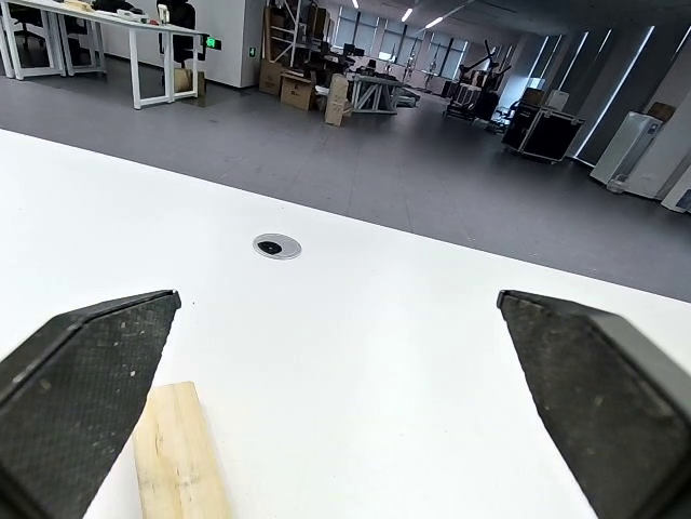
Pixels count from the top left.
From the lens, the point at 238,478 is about 7.7 in away.
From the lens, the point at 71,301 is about 10.8 in away.
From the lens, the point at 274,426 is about 8.8 in away.
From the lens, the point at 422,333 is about 13.1 in away.
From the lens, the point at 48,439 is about 2.4 in away.
